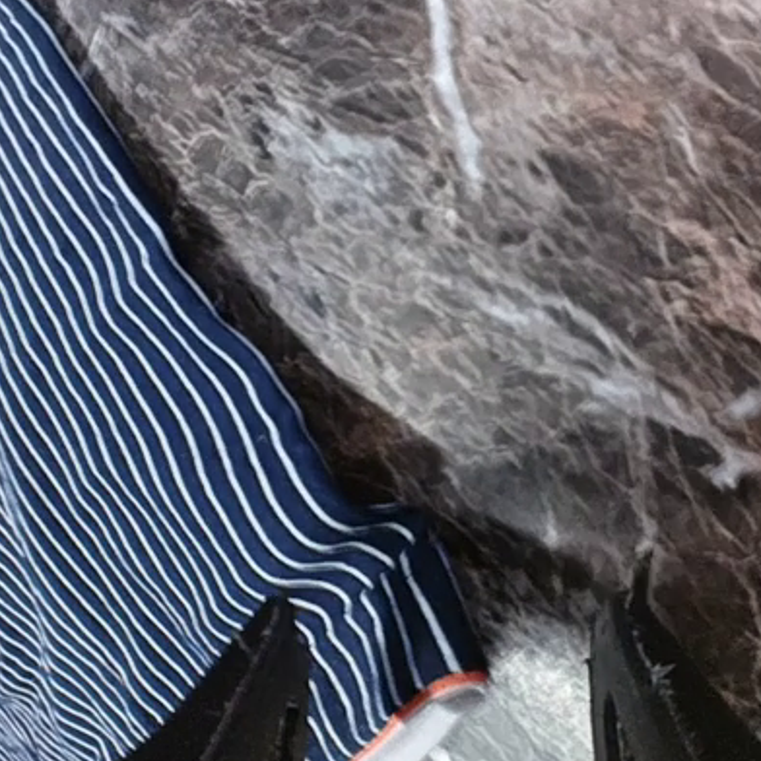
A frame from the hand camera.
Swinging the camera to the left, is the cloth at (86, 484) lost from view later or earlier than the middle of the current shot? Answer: later
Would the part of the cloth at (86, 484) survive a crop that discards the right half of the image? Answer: yes
